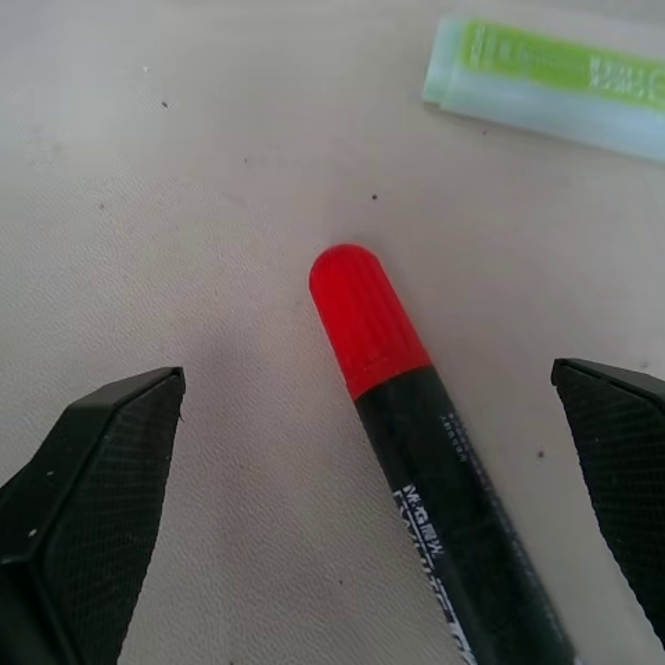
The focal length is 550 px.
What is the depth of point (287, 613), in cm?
10.9
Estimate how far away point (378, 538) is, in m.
0.12
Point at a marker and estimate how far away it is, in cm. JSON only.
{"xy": [503, 622], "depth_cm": 9.8}
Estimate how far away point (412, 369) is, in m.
0.12
